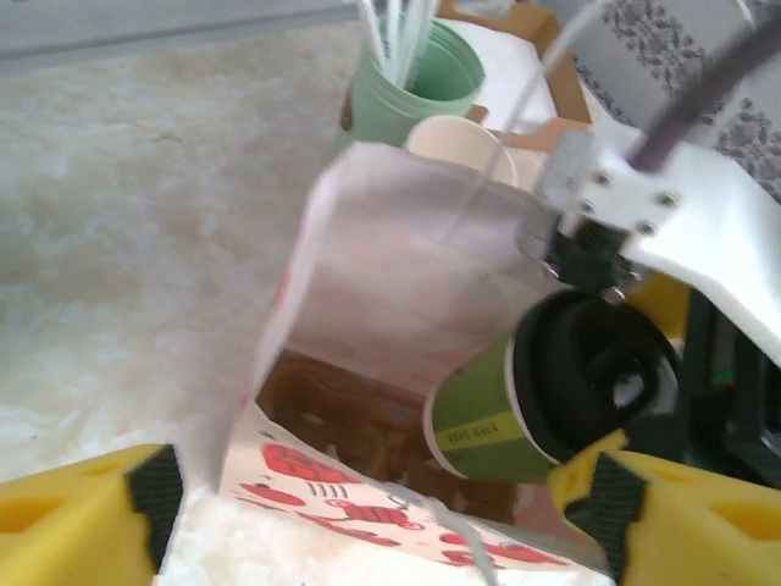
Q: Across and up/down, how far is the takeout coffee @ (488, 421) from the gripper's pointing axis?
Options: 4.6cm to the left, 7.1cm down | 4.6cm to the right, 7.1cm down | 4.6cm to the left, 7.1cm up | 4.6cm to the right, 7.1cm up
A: 4.6cm to the right, 7.1cm down
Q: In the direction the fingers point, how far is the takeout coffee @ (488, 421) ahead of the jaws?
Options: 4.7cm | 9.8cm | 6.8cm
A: 9.8cm
